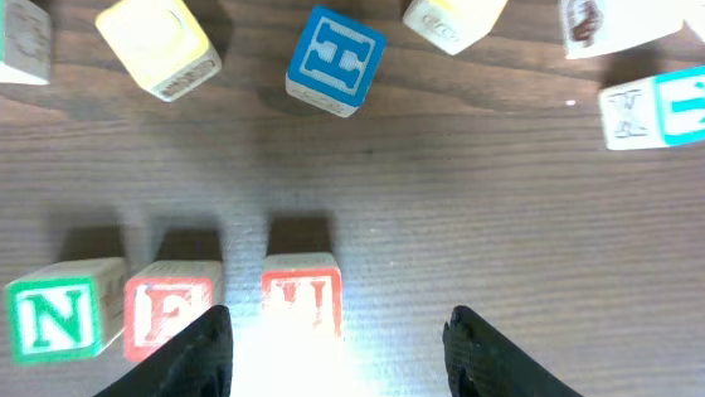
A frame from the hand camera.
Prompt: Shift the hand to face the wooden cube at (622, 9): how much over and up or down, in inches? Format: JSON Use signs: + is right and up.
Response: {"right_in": 4.7, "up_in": 2.5}

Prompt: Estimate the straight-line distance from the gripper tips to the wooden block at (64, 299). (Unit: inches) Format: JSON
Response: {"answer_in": 4.2}

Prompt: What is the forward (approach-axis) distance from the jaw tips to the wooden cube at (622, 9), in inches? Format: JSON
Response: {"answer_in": 4.3}

